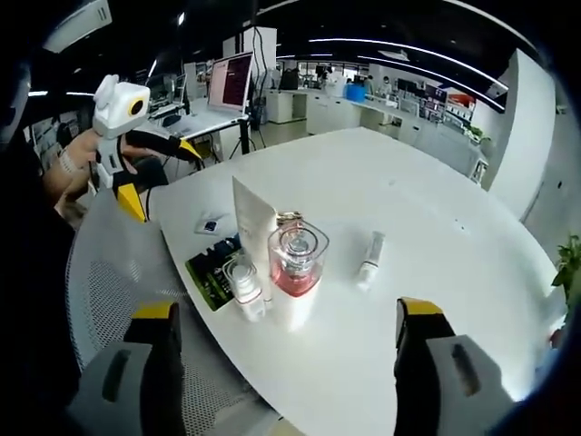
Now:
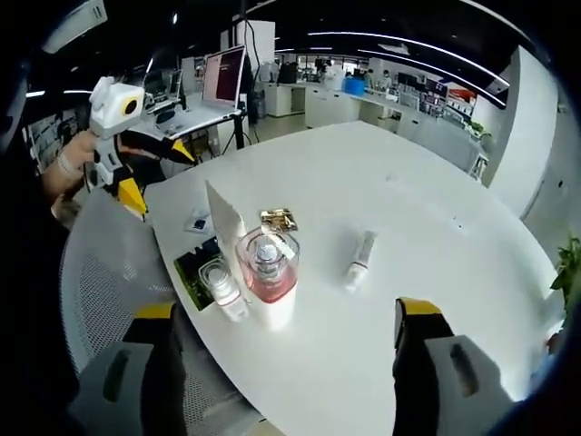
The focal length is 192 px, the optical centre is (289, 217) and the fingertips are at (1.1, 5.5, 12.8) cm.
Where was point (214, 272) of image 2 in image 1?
[238, 268]
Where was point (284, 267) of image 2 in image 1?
[312, 261]
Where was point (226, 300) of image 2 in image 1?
[248, 297]
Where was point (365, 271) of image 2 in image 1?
[376, 269]
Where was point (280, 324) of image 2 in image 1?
[299, 322]
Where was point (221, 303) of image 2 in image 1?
[242, 301]
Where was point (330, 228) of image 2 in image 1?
[340, 229]
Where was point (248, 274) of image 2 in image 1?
[275, 269]
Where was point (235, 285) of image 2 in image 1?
[257, 283]
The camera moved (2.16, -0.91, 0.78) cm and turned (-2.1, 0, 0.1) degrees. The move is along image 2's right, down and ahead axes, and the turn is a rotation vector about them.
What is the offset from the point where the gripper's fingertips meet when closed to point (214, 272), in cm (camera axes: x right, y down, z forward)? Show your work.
In image 1: (238, 268)
Lens distortion: too large to triangulate
Depth by eye ~ 16.0 cm
Right of the camera ~ -6.8 cm
Down from the camera ~ 5.0 cm
Offset = (right, down, depth) - fingertips = (-6.8, 5.0, 16.0) - (1.1, 5.5, 12.8) = (-7.9, -0.5, 3.2) cm
Between the fingers? no
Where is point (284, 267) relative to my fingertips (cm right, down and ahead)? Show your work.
In image 1: (312, 261)
Lens distortion: small
With the camera's turn undone = (312, 261) rotated by (2.1, 0, -0.1) degrees = (312, 254)
Shift in x = 312 - 284 = 28 px
Pixels from centre = 312 - 289 = 23 px
Depth = (focal length * move right - pixels from centre * move ahead) / shift = (192 * 2.16 - 23 * 0.78) / 28 = (414.72 - 17.94) / 28 = 396.78 / 28 = 14.2 cm
Right of the camera = (x - centre x) * depth / focal length = (284 - 289) * 14.2 / 192 = -0.4 cm
Down from the camera = (y - centre y) * depth / focal length = (267 - 217) * 14.2 / 192 = 3.7 cm
Offset = (right, down, depth) - fingertips = (-0.4, 3.7, 14.2) - (1.1, 5.5, 12.8) = (-1.5, -1.8, 1.4) cm
Between the fingers? maybe
